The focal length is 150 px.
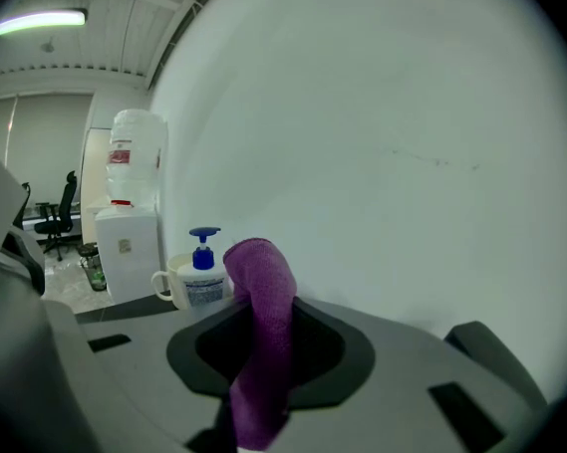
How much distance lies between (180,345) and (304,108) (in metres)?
0.20

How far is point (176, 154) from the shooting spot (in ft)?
1.25

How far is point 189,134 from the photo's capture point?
0.31m

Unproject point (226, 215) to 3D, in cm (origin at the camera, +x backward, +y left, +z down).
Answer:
(-23.0, 9.1, -1.7)

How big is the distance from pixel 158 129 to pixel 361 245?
34.25 inches

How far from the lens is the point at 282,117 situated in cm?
14.9

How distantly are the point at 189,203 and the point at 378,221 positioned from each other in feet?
1.23

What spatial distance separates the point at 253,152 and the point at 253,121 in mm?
46

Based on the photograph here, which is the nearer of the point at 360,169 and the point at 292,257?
the point at 360,169

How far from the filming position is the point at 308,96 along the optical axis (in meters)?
0.13

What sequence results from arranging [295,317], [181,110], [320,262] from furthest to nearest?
1. [181,110]
2. [320,262]
3. [295,317]

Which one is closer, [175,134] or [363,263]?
[363,263]

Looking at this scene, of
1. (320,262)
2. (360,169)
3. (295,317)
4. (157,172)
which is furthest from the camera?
(157,172)

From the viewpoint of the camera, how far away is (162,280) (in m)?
0.61

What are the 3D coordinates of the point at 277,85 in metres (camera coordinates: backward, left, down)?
(-0.146, 0.004, -0.177)

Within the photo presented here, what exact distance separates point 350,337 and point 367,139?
5.28 inches

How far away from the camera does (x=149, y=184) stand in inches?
21.97

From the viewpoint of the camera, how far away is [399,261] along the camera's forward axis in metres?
0.10

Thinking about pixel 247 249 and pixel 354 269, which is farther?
pixel 354 269

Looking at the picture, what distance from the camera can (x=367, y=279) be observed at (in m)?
0.12

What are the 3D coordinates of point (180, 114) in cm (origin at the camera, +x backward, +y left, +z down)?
(-36.5, 33.9, -37.7)

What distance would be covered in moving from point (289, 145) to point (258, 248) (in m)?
0.11

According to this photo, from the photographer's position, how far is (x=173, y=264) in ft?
0.77
